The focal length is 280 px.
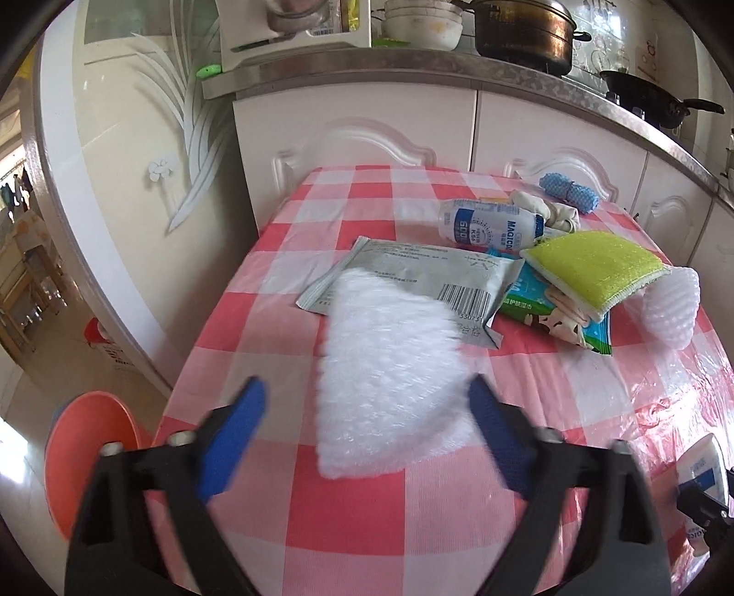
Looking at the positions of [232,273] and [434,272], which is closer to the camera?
[434,272]

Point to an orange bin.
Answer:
[87, 454]

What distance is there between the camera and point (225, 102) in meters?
0.417

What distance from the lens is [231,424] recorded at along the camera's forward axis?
78 mm

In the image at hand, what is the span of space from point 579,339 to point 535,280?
0.192 ft

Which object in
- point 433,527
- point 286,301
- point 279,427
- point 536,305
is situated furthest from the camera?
point 286,301

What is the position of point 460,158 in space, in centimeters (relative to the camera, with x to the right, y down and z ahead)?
(15.1, -24.0, 40.6)

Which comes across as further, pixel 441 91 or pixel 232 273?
pixel 232 273

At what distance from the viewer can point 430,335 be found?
109 millimetres

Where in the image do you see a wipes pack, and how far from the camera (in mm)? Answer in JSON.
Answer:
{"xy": [542, 317], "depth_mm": 167}

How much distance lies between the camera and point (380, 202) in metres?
0.319

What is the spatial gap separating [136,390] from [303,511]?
109.4 centimetres

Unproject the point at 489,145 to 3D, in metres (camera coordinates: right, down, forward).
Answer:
(0.198, -0.260, 0.381)

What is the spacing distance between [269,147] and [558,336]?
48.7 cm

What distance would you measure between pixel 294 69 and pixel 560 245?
1.367 feet

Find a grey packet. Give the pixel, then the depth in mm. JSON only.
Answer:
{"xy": [427, 271], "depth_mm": 190}

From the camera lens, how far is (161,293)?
1.219 feet

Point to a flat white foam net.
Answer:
(390, 367)

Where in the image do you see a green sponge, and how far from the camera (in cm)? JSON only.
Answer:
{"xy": [592, 271], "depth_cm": 15.4}

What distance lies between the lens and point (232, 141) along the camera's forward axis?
1.596ft

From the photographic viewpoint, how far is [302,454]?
12.7 centimetres

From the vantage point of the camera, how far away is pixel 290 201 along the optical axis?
334 mm

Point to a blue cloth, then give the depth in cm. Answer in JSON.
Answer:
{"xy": [569, 190], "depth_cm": 32.4}
